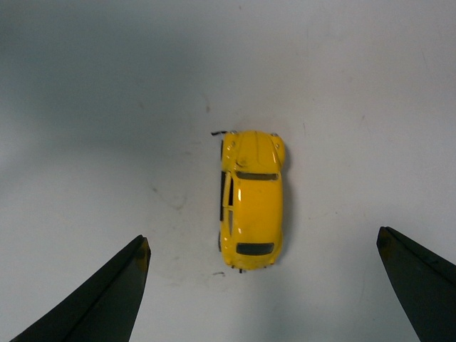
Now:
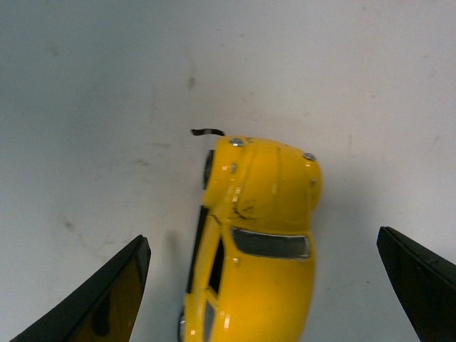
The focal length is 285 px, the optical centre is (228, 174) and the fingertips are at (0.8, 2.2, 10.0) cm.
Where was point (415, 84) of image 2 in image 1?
[340, 88]
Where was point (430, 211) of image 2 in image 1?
[370, 163]
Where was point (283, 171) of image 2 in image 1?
[259, 142]
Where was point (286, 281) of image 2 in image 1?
[264, 190]
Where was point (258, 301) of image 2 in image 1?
[251, 198]
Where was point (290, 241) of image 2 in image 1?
[267, 175]
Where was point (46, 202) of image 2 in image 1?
[143, 179]
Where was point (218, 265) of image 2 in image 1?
[231, 191]
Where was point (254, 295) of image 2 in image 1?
[248, 195]
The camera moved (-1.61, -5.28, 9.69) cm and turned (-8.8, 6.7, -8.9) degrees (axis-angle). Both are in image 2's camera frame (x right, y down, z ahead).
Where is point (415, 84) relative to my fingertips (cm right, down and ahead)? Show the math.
Match in image 1: (340, 88)
Lens distortion: small
Corrected for the turn = (340, 88) rotated by (8.8, -6.7, 8.9) degrees = (323, 59)
Disparity in x = 323 - 415 = -92 px
Pixels from centre = 323 - 228 = 95 px
Depth = (focal length · move right - pixels from centre · move ahead) / disparity = (285 · (-1.61) - 95 · 9.69) / (-92) = (-458.85 - 920.55) / (-92) = -1379.4 / (-92) = 15.0 cm
Right of the camera ≈ 10.0 cm
Down from the camera ≈ -4.8 cm
From the fingertips = (right, down, depth) - fingertips = (10.0, -4.8, 15.0) - (0.8, 2.2, 10.0) = (9.2, -7.0, 5.0) cm
Would closing now pinch that exact spot? no
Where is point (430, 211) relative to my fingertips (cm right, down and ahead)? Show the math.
Match in image 1: (370, 163)
Lens distortion: small
Corrected for the turn = (370, 163) rotated by (8.8, -6.7, 8.9) degrees = (335, 139)
Disparity in x = 335 - 430 = -95 px
Pixels from centre = 335 - 228 = 107 px
Depth = (focal length · move right - pixels from centre · move ahead) / disparity = (285 · (-1.61) - 107 · 9.69) / (-95) = (-458.85 - 1036.83) / (-95) = -1495.68 / (-95) = 15.7 cm
Right of the camera ≈ 11.3 cm
Down from the camera ≈ 2.1 cm
From the fingertips = (right, down, depth) - fingertips = (11.3, 2.1, 15.7) - (0.8, 2.2, 10.0) = (10.5, -0.1, 5.7) cm
Would closing now pinch that exact spot? no
